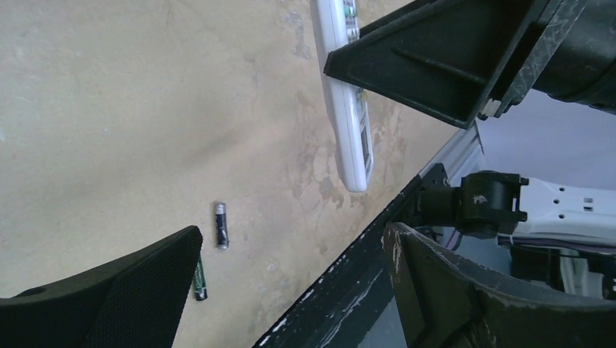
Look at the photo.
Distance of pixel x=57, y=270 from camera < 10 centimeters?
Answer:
no
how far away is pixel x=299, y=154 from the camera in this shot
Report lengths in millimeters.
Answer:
Somewhere near 364 millimeters.
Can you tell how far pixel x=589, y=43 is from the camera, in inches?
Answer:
Depth: 5.9 inches.
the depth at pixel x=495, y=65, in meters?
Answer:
0.143 meters from the camera.
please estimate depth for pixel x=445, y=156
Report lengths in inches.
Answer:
Roughly 23.6 inches.
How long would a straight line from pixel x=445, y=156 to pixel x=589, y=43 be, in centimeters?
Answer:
46.6 centimeters or so.
